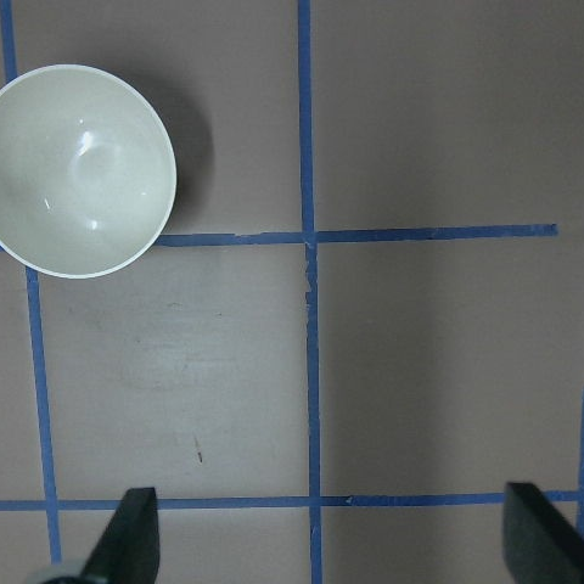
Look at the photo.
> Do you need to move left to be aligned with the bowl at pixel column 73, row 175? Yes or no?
Yes
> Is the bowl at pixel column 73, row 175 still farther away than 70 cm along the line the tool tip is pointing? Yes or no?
No
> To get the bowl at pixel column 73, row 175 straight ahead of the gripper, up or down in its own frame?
Up
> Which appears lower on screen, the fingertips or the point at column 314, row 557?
The point at column 314, row 557
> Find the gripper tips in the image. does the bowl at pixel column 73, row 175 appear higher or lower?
Higher
